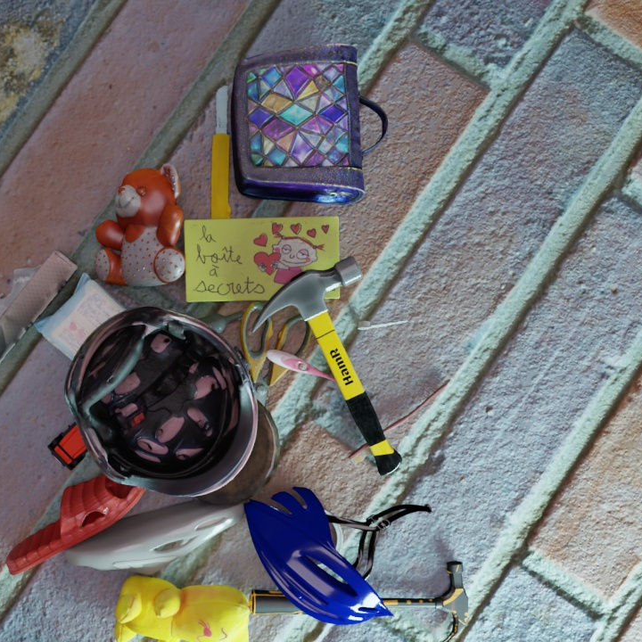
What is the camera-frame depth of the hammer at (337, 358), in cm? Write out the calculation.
Edge pixels: (263, 307), (400, 461)
True size parallel to the image plane: about 29.2 cm
Size in the image = sqrt((400 - 263)^2 + (461 - 307)^2) = 206 px
Focal length: about 820 px
Depth = focal length * true size / size in the image = 820 * 29.2 / 206 = 116.2 cm
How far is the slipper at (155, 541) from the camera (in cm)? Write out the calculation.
Edge pixels: (68, 561), (244, 515)
True size parallel to the image plane: about 25.9 cm
Size in the image = sqrt((244 - 68)^2 + (561 - 515)^2) = 182 px
Depth = focal length * true size / size in the image = 820 * 25.9 / 182 = 116.7 cm
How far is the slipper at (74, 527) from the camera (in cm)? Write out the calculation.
Edge pixels: (6, 564), (145, 490)
True size parallel to the image plane: about 22.5 cm
Size in the image = sqrt((145 - 6)^2 + (564 - 490)^2) = 157 px
Depth = focal length * true size / size in the image = 820 * 22.5 / 157 = 117.5 cm
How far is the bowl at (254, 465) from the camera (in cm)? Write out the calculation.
Edge pixels: (265, 407), (203, 502)
True size parallel to the image plane: about 16.2 cm
Size in the image = sqrt((265 - 203)^2 + (502 - 407)^2) = 113 px
Depth = focal length * true size / size in the image = 820 * 16.2 / 113 = 117.6 cm
